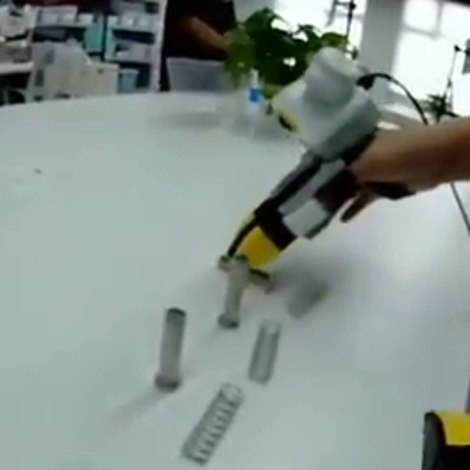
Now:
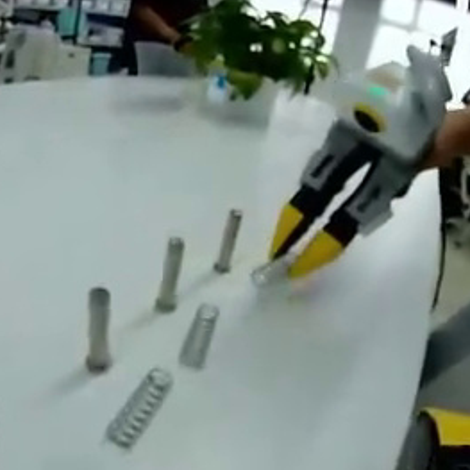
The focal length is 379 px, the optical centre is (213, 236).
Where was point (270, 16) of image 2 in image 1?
[302, 30]
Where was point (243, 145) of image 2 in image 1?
[281, 160]
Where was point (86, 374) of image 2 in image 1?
[155, 392]
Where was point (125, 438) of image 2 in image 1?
[201, 454]
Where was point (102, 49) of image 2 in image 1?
[130, 65]
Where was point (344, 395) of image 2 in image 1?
[400, 404]
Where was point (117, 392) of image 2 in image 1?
[189, 409]
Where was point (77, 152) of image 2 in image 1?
[122, 170]
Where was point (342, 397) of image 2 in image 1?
[399, 406]
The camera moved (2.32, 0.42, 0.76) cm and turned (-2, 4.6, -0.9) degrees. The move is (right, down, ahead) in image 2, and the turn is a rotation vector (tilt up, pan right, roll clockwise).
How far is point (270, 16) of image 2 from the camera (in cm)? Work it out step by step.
Match in image 1: (302, 30)
Lens distortion: too large to triangulate
Depth by eye ≈ 83.1 cm
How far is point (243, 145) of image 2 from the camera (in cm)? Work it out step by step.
Match in image 1: (281, 160)
Lens distortion: small
Corrected for the turn = (281, 160) rotated by (2, -4.6, 0.9) degrees = (252, 148)
Disparity in x = 252 - 243 = 9 px, too small to triangulate
Depth by eye ≈ 73.0 cm
